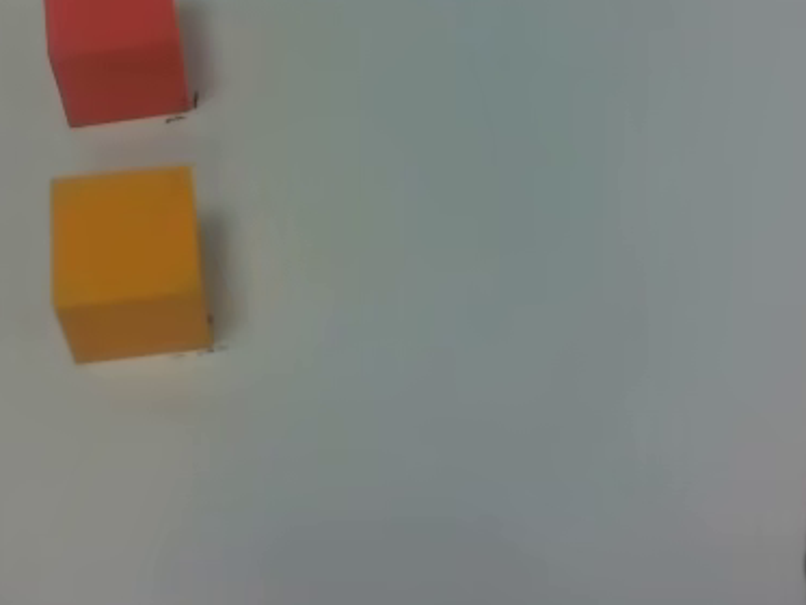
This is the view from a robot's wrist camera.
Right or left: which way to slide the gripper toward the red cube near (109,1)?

left

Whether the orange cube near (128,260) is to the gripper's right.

No.

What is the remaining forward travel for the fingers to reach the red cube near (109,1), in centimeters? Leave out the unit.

29.0

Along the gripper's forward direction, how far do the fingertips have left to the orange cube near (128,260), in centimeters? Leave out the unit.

21.6

